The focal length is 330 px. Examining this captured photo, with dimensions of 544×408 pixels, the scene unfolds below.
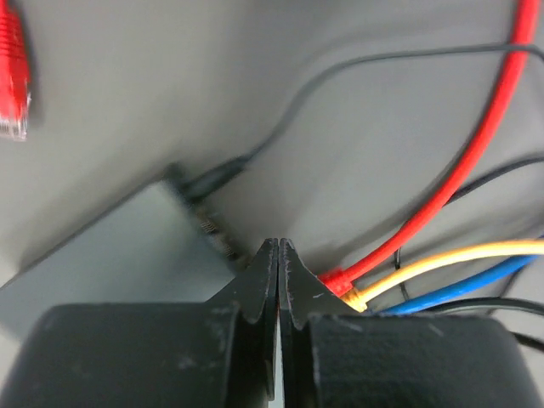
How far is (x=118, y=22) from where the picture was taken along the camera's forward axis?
12.1 cm

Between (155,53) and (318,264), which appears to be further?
(318,264)

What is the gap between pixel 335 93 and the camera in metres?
0.133

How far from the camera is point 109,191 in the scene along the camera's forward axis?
0.480 ft

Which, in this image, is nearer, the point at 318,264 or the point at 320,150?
the point at 320,150

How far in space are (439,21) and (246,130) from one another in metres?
0.085

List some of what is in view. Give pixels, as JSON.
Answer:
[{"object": "black cord", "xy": [217, 174]}, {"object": "loose red plug", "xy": [12, 76]}, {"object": "blue cable", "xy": [475, 280]}]

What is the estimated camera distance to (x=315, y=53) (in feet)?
0.418

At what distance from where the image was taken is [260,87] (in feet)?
0.431

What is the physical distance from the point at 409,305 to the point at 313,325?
15.7cm

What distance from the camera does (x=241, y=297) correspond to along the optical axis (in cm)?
8.5

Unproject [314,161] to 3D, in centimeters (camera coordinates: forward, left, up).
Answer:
(14.4, -1.6, 1.9)

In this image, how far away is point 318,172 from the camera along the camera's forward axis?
5.74 inches

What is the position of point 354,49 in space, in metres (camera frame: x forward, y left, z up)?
(0.127, -0.030, 0.060)

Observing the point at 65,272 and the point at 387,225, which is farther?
the point at 387,225

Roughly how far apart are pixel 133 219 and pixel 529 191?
0.177 metres

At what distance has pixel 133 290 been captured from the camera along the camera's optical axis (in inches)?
5.48

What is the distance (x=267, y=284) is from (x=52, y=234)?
118 mm
